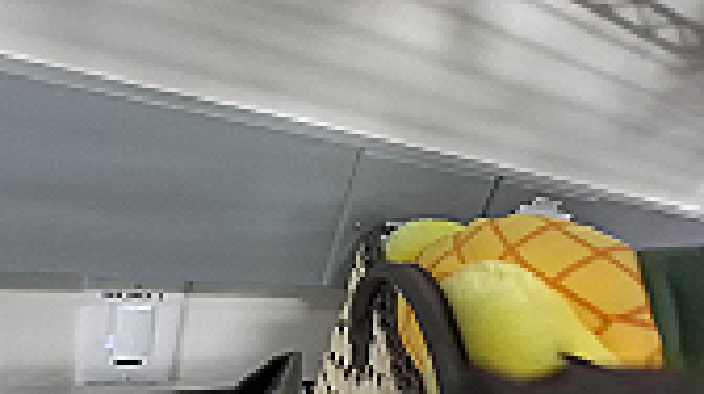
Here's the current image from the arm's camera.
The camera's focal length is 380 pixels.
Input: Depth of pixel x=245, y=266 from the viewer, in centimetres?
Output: Looks like 28.2 centimetres.
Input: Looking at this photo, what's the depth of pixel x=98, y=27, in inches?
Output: 9.3 inches.
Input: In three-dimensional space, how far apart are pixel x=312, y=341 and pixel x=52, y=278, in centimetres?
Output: Best guess: 23.4 centimetres.
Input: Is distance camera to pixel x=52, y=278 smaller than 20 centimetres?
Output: No
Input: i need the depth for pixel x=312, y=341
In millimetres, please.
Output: The depth is 393 millimetres.
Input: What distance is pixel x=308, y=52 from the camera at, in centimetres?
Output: Maybe 27.9 centimetres.
